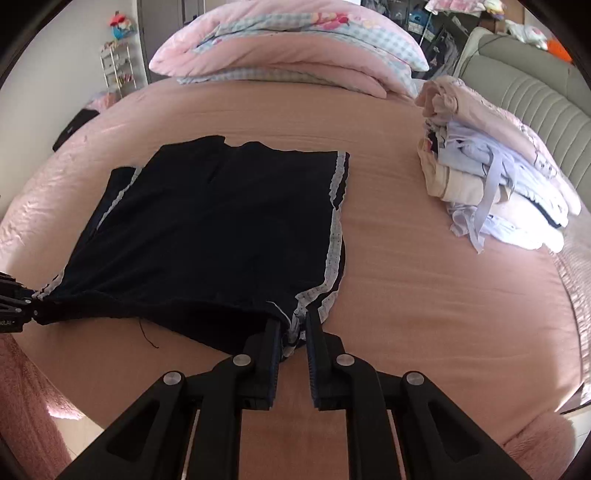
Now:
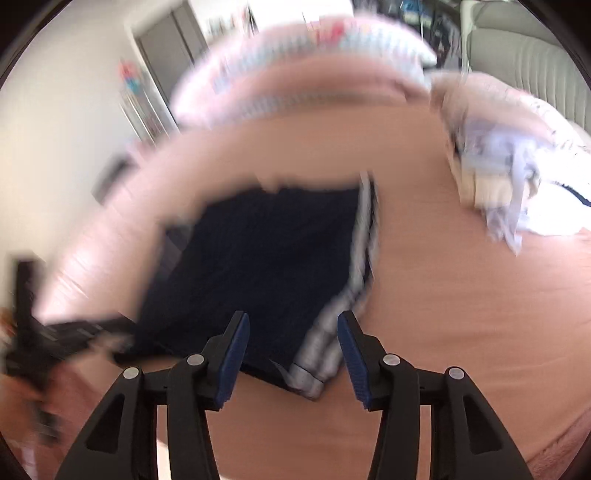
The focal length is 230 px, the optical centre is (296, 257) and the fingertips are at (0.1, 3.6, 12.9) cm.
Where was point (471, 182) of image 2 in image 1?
[445, 175]
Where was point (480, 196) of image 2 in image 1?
[450, 190]
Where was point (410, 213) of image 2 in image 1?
[378, 194]
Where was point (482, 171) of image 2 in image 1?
[457, 168]
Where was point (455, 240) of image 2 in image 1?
[421, 227]
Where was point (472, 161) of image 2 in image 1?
[451, 155]
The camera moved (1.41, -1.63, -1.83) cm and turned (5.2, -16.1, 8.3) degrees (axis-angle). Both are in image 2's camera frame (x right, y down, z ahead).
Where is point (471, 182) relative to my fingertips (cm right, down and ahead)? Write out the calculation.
Match in image 1: (445, 175)
Lens distortion: too large to triangulate
Estimated depth: about 19.5 cm
Right of the camera: about 20.2 cm
Down from the camera: about -8.7 cm
From the fingertips = (right, down, depth) - fingertips = (20.2, -8.7, 19.5) - (0.1, 3.6, 12.9) = (20.1, -12.3, 6.6) cm
Between the fingers? no
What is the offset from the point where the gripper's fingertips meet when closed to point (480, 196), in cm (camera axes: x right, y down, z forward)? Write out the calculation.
Match in image 1: (450, 190)
Lens distortion: too large to triangulate
Estimated depth: about 18.7 cm
Right of the camera: about 20.5 cm
Down from the camera: about -6.8 cm
From the fingertips = (right, down, depth) - fingertips = (20.5, -6.8, 18.7) - (0.1, 3.6, 12.9) = (20.4, -10.4, 5.8) cm
Between the fingers? no
